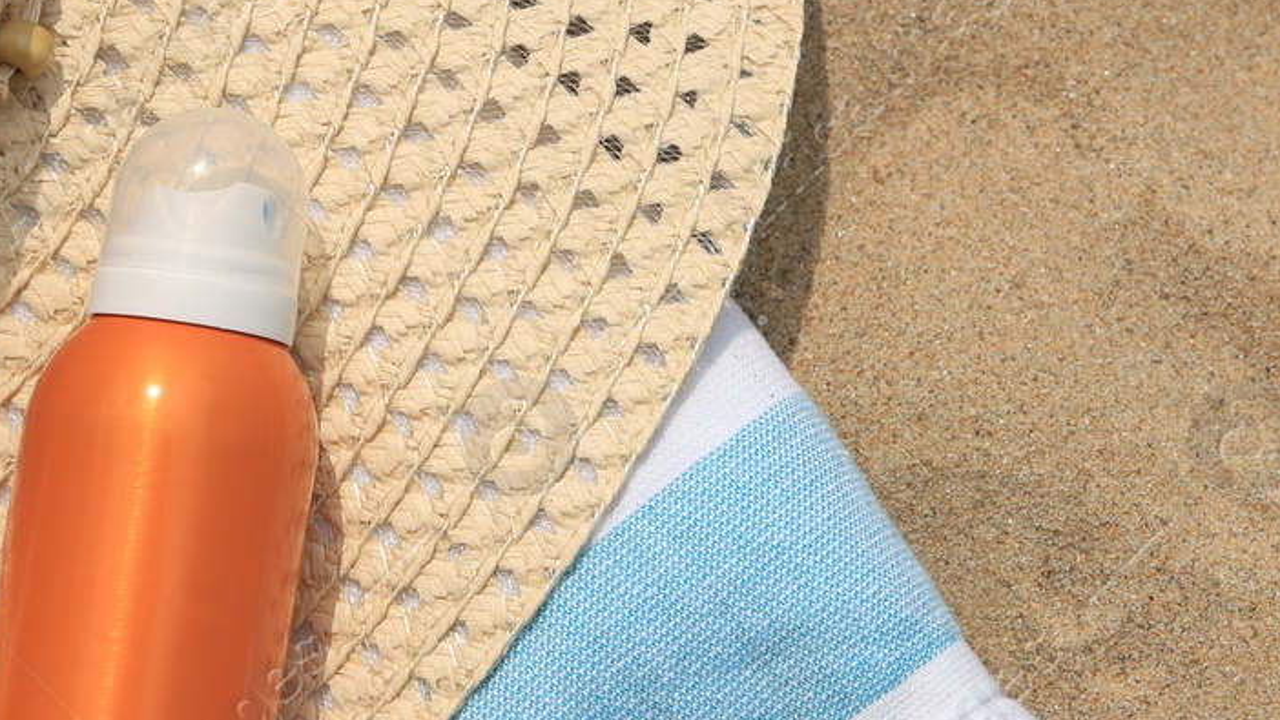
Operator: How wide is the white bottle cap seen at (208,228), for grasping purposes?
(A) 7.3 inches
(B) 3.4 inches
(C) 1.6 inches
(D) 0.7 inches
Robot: (C)
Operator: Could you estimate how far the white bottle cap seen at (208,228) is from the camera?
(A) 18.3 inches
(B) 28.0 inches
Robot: (A)
